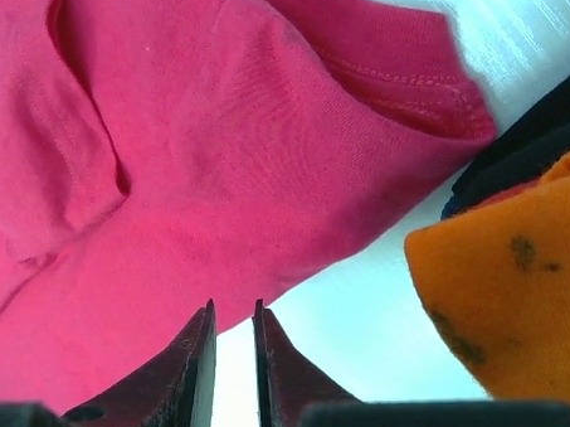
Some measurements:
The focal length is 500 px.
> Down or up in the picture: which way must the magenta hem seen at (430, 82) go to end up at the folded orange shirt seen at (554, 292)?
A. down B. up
A. down
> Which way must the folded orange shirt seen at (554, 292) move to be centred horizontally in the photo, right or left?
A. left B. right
A. left
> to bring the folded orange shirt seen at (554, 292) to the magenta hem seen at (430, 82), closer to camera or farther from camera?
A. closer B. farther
B. farther
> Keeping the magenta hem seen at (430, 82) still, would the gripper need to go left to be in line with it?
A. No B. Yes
A. No
